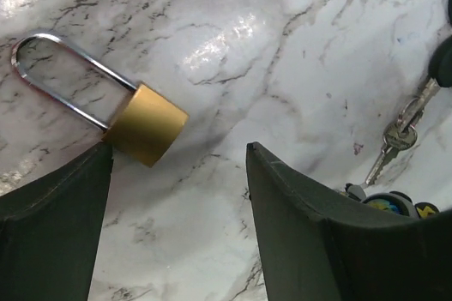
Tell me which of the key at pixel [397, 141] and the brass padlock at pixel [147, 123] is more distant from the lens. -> The key.
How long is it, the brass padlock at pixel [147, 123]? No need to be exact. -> Approximately 73 mm.
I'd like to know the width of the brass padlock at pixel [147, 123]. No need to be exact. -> Approximately 24 mm.
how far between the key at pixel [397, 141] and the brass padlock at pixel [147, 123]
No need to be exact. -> Approximately 154 mm.
